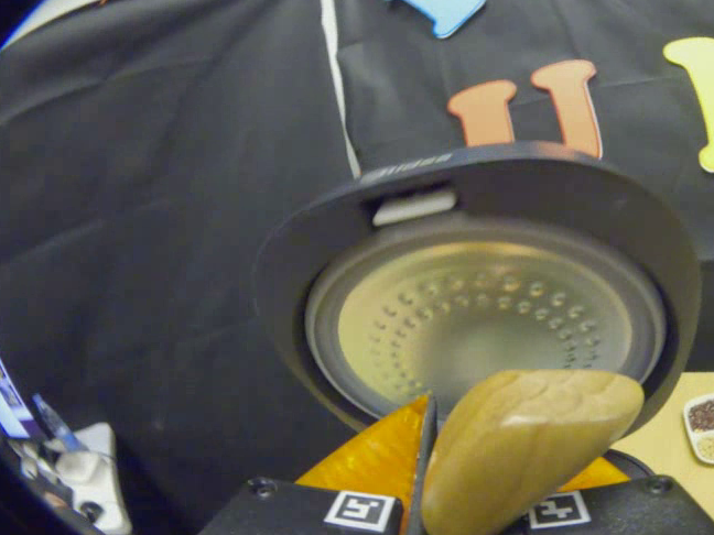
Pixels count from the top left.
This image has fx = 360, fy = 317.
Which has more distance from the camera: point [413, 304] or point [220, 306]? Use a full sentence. Of the two, point [220, 306] and point [413, 304], the farther is point [220, 306].
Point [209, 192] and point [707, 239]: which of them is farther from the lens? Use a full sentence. Of the pair point [209, 192] and point [707, 239], the one farther out is point [209, 192].
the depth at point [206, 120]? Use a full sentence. Point [206, 120] has a depth from the camera of 810 mm.
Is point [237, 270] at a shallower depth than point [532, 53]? no
